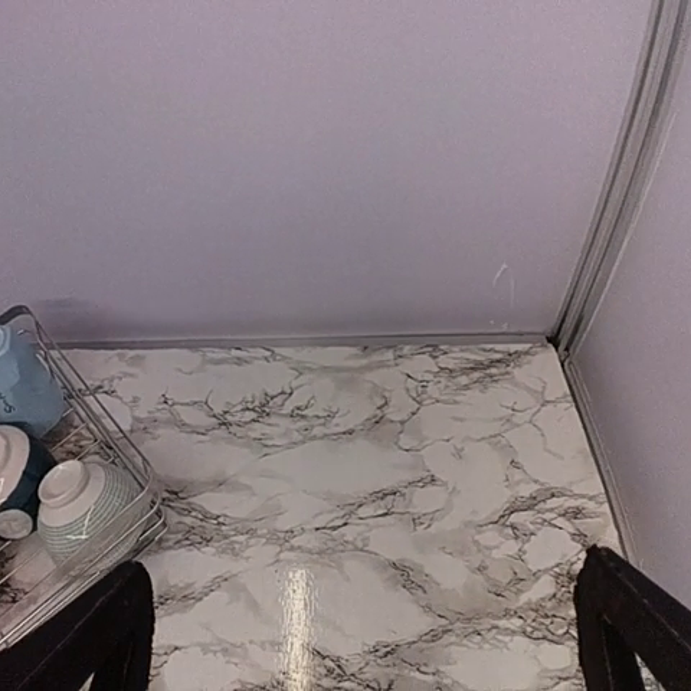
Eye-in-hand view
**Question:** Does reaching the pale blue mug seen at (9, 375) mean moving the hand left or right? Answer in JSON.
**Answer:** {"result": "left"}

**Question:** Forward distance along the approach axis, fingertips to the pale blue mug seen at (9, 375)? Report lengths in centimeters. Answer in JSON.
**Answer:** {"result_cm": 27.4}

